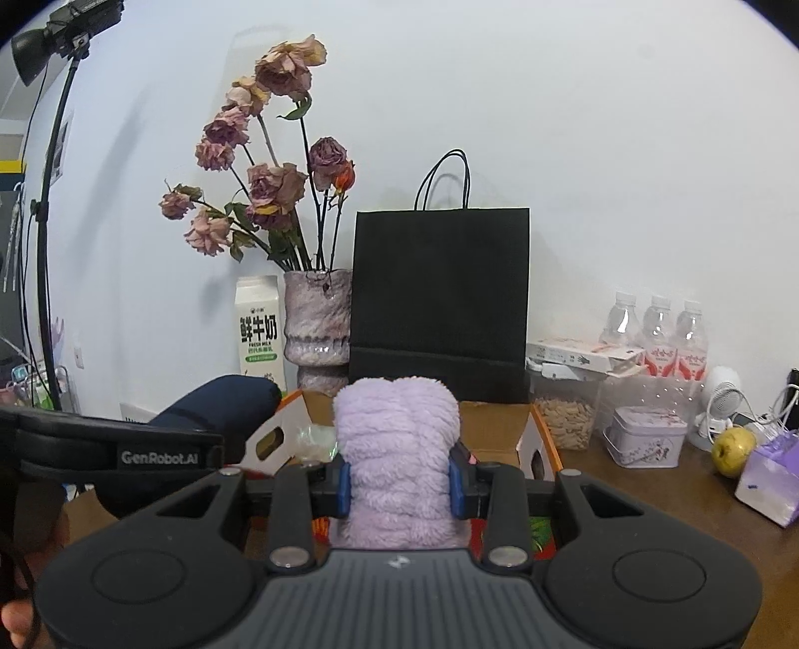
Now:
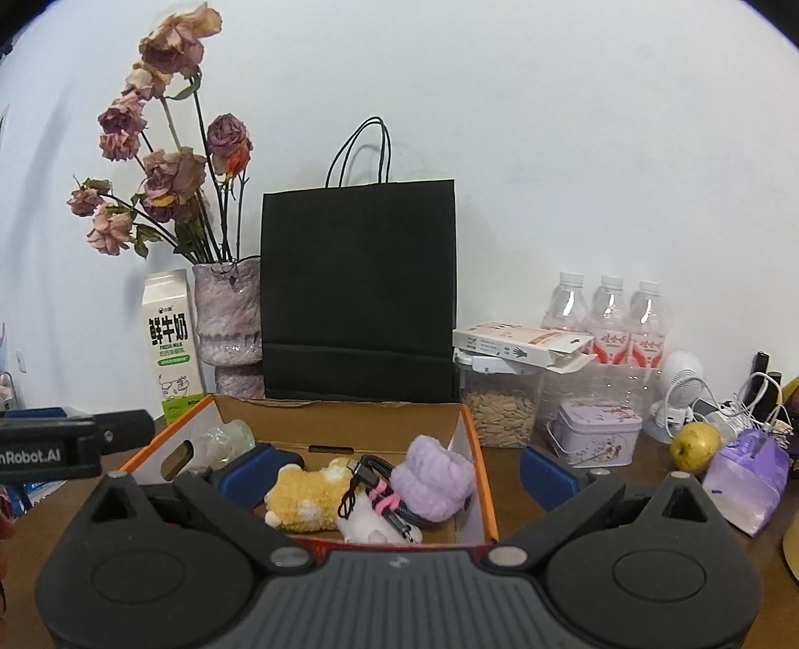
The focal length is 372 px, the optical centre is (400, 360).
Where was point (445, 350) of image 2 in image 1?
[518, 356]
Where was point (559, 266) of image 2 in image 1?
[615, 287]
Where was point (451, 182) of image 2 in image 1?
[526, 210]
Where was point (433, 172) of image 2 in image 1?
[504, 200]
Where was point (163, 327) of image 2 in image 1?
[253, 326]
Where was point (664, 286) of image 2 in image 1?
[707, 307]
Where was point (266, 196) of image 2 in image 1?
[359, 214]
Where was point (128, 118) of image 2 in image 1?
[233, 131]
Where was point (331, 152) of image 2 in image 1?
[417, 179]
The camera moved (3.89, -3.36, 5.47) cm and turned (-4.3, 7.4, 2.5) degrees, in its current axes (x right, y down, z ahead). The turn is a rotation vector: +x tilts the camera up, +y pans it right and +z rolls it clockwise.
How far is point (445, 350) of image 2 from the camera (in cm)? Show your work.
Same point in image 1: (518, 356)
Lens distortion: small
Corrected for the turn = (518, 356) rotated by (4.3, -7.4, -2.5) degrees = (466, 325)
Parallax in y = 325 - 350 = -25 px
Pixels from centre = 325 - 360 = -35 px
Depth = (focal length × move down - pixels from centre × move ahead) / parallax = (372 × (-3.36) - (-35) × 5.47) / (-25) = (-1249.92 - (-191.45)) / (-25) = -1058.47 / (-25) = 42.3 cm
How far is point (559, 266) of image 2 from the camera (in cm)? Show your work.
Same point in image 1: (615, 287)
Lens distortion: too large to triangulate
Depth by eye ≈ 47.5 cm
